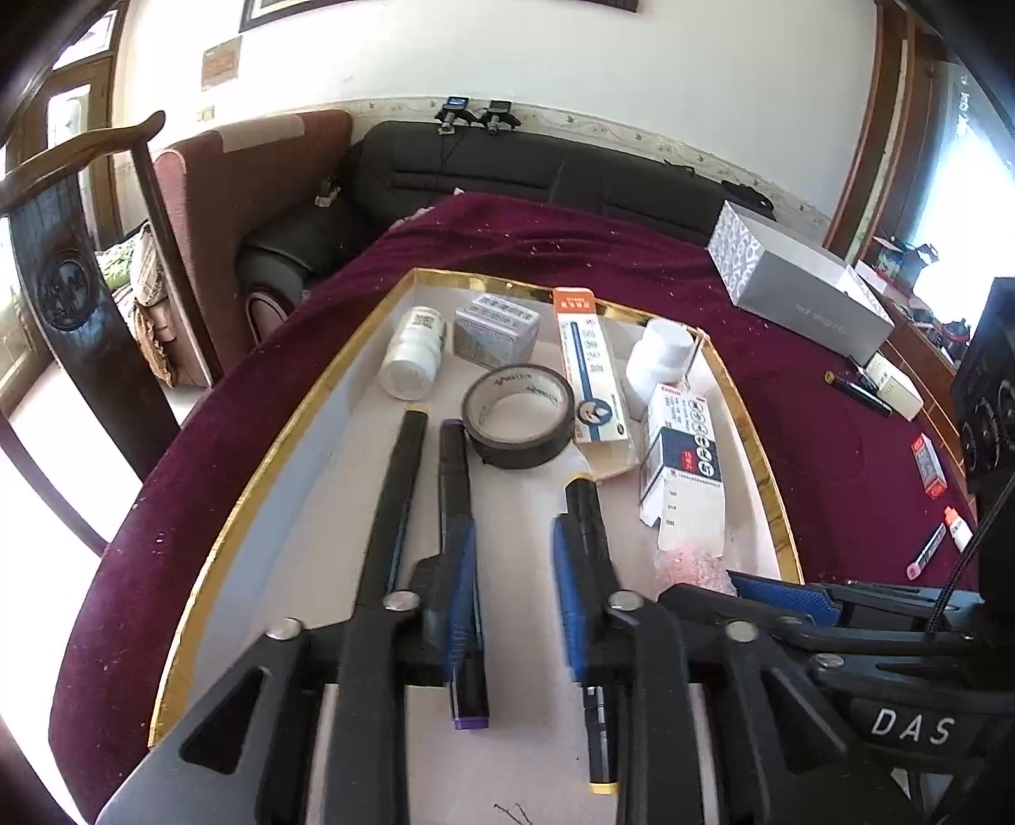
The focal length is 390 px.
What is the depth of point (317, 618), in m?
0.127
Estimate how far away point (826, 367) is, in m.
0.383
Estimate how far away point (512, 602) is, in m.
0.148
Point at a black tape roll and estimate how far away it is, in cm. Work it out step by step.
Position in the image: (523, 454)
Edge pixels: (462, 416), (573, 416)
Size in pixels = 573 - 462 = 111 px
Real size: about 5.4 cm
Depth = focal length * real size / size in pixels = 390 * 5.4 / 111 = 19.0 cm
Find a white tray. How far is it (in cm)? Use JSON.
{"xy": [287, 554], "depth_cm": 14.1}
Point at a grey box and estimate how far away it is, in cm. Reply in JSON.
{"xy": [777, 276], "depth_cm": 37.7}
